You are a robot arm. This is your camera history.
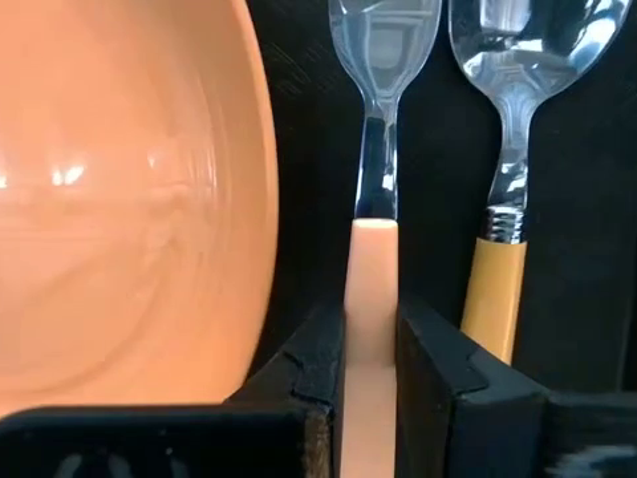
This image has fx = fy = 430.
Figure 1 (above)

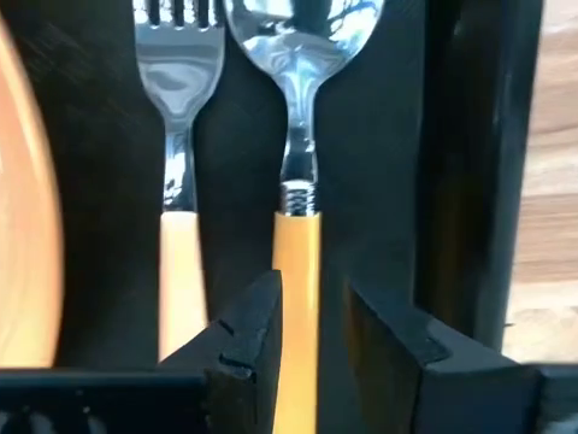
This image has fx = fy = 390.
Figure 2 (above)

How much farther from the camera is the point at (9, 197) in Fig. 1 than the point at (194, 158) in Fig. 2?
2.7 cm
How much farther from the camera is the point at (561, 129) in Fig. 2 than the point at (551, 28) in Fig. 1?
2.2 cm
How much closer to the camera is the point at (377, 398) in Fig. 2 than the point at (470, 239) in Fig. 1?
4.9 cm
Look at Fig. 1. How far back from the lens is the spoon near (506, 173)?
about 11.8 cm
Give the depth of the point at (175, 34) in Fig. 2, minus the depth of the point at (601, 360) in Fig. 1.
-2.4 cm
